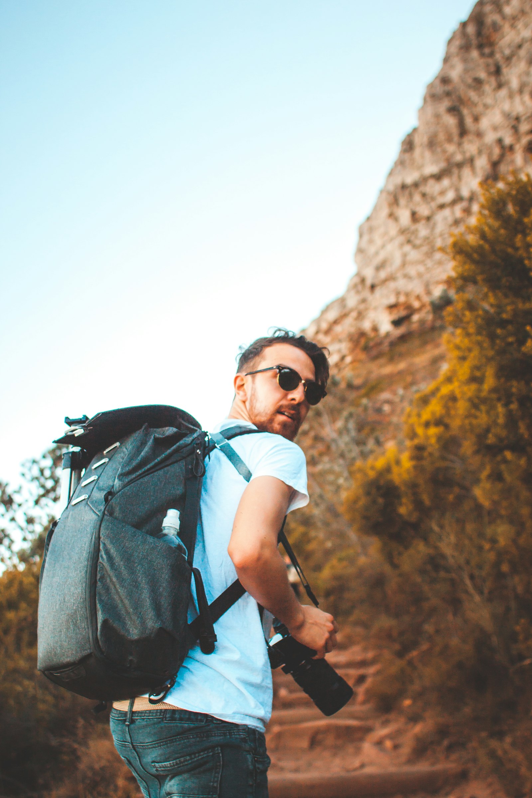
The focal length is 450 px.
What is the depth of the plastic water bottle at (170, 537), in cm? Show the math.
Edges: (176, 509), (186, 559)
Real size ≈ 12.0 cm
Size in pixels = √((186 − 176)² + (559 − 509)²) = 51 px
Depth = focal length × real size / size in pixels = 450 × 12.0 / 51 = 105.9 cm
